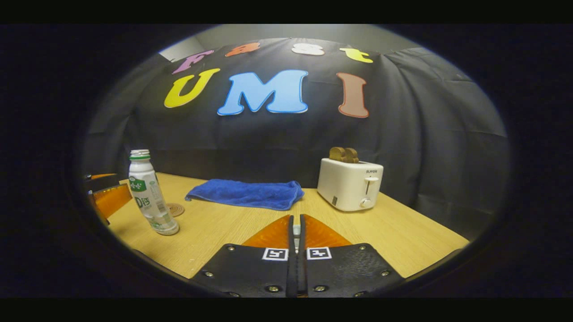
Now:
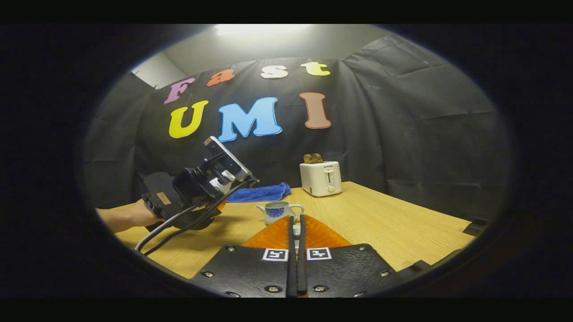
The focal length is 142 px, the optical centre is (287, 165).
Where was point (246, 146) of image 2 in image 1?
[254, 125]
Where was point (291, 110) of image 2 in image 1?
[323, 88]
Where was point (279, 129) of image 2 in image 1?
[304, 108]
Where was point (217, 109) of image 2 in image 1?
[228, 78]
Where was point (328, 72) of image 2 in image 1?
[371, 60]
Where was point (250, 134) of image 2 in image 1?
[263, 109]
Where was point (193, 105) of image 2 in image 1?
[201, 73]
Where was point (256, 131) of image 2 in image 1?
[271, 106]
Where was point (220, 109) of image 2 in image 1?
[231, 77]
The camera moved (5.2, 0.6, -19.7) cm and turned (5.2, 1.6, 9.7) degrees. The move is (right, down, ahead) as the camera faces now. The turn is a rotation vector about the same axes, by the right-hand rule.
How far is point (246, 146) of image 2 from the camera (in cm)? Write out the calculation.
In image 1: (254, 125)
Lens distortion: too large to triangulate
Depth by eye ≈ 74.4 cm
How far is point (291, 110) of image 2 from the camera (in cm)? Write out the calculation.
In image 1: (323, 88)
Lens distortion: too large to triangulate
Depth by eye ≈ 74.4 cm
